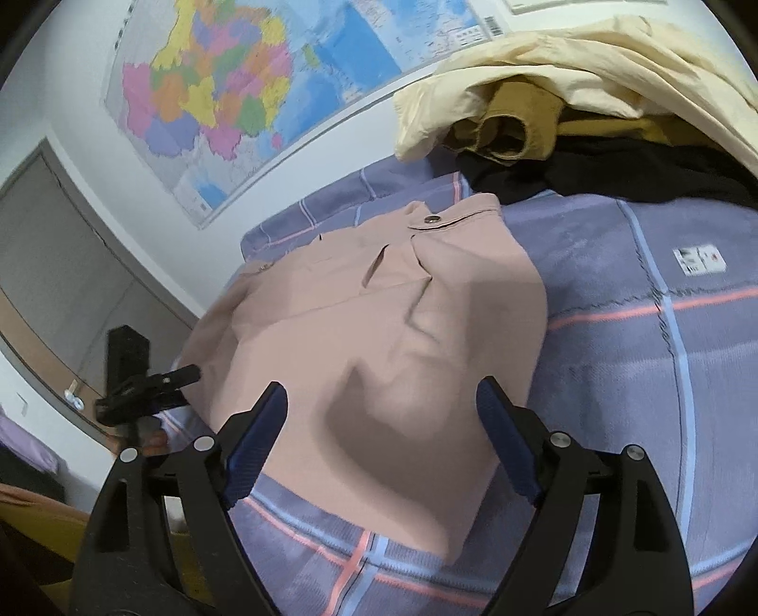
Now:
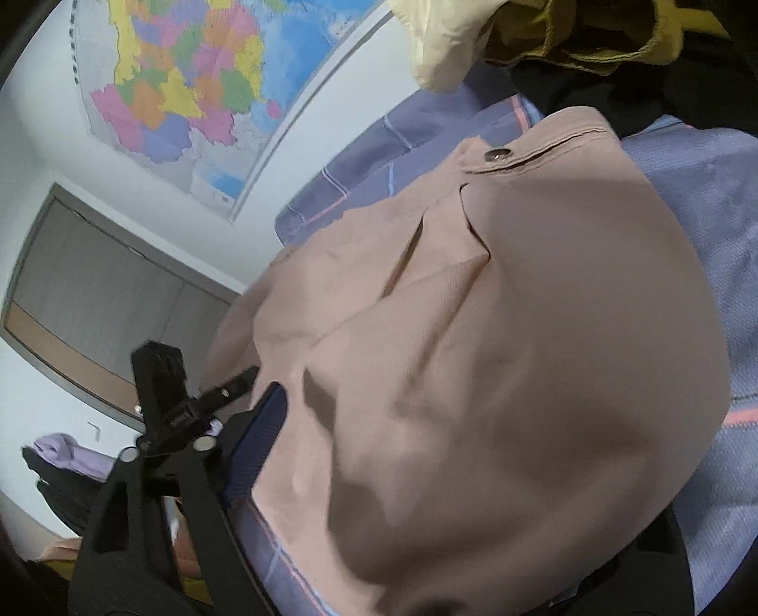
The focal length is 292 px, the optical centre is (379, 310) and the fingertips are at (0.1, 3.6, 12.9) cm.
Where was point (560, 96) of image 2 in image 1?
[482, 176]
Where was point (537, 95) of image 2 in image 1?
[469, 173]
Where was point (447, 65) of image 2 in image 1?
[416, 148]
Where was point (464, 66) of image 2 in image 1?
[427, 150]
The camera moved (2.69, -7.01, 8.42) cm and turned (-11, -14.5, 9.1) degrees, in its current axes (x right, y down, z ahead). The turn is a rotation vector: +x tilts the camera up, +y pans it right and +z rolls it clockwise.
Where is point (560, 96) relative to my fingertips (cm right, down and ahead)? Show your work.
Same point in image 1: (482, 176)
Lens distortion: too large to triangulate
Depth by eye ≈ 12.2 cm
Right of the camera ≈ 11.8 cm
Down from the camera ≈ -13.9 cm
Offset = (right, down, depth) − fingertips = (11.8, -13.9, 12.2) − (0.1, 3.6, 12.9) = (11.7, -17.5, -0.7) cm
Would closing now pinch that exact spot? no
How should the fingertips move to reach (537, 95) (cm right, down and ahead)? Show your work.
Same point in image 1: (469, 173)
Lens distortion: too large to triangulate
Depth by eye ≈ 14.0 cm
Right of the camera ≈ 11.2 cm
Down from the camera ≈ -15.2 cm
Offset = (right, down, depth) − fingertips = (11.2, -15.2, 14.0) − (0.1, 3.6, 12.9) = (11.1, -18.8, 1.1) cm
Would closing now pinch that exact spot? no
